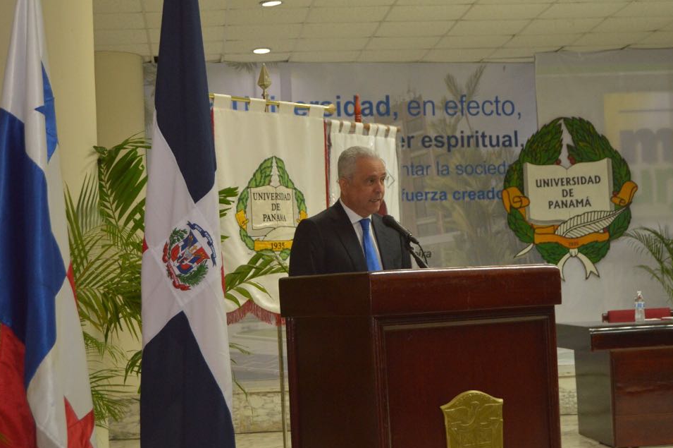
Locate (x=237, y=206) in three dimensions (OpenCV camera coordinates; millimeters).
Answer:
(-595, -106, 5190)

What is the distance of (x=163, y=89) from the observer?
9.28 ft

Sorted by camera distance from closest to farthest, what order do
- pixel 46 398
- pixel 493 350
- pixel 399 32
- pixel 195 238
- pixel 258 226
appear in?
1. pixel 493 350
2. pixel 46 398
3. pixel 195 238
4. pixel 258 226
5. pixel 399 32

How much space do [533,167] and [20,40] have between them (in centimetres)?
677

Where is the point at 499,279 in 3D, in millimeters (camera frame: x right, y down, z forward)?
(349, 119, 1846)

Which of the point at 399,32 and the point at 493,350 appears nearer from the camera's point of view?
the point at 493,350

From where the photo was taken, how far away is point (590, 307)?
857cm

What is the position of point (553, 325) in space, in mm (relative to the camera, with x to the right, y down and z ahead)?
(480, 224, 1905)

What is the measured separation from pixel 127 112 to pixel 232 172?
2965mm

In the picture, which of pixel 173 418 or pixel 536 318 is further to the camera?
pixel 173 418

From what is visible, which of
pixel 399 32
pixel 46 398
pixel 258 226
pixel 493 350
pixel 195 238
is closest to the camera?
pixel 493 350

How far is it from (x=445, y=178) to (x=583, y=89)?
165 centimetres

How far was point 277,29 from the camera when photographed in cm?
737

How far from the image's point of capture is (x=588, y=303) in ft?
28.1

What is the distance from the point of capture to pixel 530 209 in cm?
862

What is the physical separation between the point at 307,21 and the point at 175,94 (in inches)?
179

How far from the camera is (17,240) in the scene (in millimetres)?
2450

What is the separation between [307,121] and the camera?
5460 mm

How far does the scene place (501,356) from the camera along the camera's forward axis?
1849 millimetres

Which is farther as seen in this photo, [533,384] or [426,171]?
[426,171]

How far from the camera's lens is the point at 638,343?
5863 millimetres

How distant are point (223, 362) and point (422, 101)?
623cm

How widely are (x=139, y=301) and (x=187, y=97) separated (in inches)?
31.0
